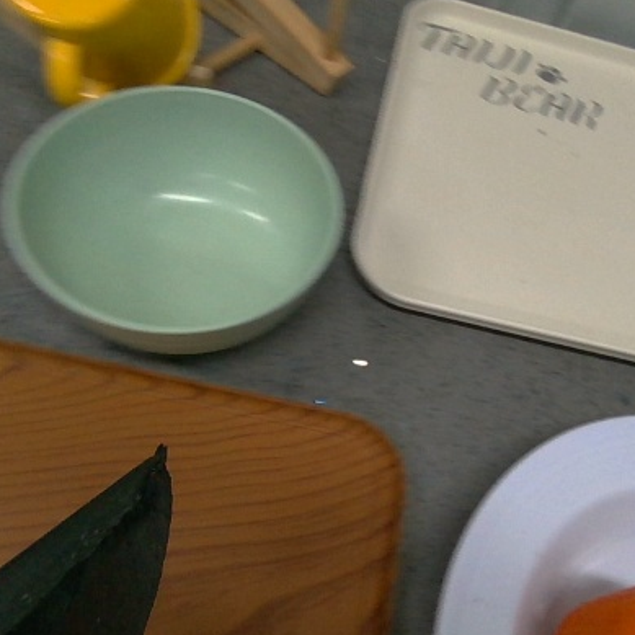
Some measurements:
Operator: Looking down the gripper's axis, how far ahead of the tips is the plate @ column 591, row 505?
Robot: approximately 13.2 cm
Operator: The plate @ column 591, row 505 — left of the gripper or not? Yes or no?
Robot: no
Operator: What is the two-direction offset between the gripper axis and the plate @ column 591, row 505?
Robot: right 8.1 cm, down 12.4 cm
